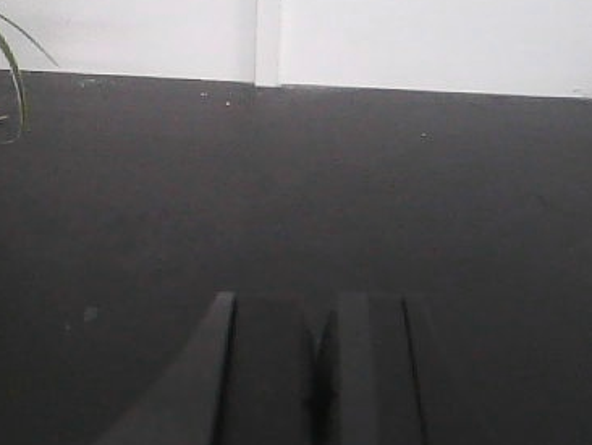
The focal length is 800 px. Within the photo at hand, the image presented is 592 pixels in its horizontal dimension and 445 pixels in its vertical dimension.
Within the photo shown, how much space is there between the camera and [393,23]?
0.870 meters

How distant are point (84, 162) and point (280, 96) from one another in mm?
261

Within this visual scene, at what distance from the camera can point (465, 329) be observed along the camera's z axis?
46.6 cm

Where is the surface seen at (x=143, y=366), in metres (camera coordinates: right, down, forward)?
(-0.078, 0.073, 0.424)

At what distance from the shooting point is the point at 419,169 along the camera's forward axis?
68.5 cm

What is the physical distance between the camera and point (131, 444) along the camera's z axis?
0.089 metres

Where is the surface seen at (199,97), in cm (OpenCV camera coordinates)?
(-10.1, -13.1, 83.6)

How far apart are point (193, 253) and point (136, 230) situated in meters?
0.052

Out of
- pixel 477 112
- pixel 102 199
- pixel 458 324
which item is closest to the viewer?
pixel 458 324

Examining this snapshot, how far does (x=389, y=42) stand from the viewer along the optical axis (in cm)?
87.9

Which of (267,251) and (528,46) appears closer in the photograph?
(267,251)

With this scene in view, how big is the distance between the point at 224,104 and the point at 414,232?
322mm

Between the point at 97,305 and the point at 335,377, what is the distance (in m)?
0.395

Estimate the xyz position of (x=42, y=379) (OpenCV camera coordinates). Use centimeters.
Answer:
(-12.5, 7.7, 41.3)

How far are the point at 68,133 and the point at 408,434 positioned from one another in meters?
0.676

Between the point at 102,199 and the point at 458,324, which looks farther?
the point at 102,199

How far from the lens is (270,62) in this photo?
885mm

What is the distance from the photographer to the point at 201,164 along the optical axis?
672 mm

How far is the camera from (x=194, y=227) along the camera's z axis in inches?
22.39

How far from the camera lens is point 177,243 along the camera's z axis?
545mm

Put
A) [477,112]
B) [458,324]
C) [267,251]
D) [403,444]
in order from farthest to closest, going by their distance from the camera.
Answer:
1. [477,112]
2. [267,251]
3. [458,324]
4. [403,444]

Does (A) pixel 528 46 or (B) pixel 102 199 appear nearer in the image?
(B) pixel 102 199

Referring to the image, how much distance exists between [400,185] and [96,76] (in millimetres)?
409
